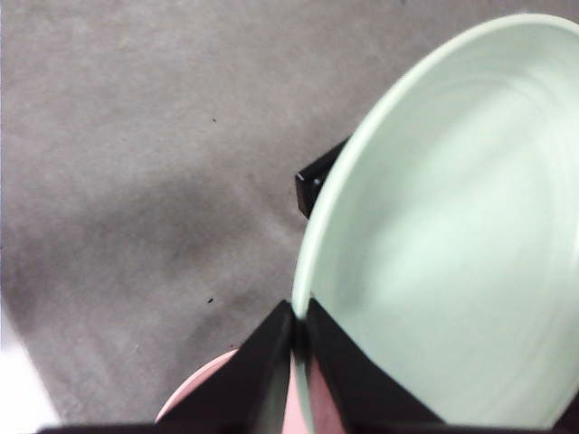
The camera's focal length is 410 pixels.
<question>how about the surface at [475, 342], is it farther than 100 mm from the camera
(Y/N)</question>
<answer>Y.</answer>
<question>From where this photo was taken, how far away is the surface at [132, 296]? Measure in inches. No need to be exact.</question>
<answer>Around 14 in.</answer>
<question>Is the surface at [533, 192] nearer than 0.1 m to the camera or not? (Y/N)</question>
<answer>N.</answer>
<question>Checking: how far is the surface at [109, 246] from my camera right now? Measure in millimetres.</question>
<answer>Around 375 mm.</answer>
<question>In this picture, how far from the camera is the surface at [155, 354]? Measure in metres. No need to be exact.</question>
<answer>Around 0.35 m.</answer>
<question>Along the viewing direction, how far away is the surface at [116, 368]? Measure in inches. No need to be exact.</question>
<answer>Around 14 in.</answer>
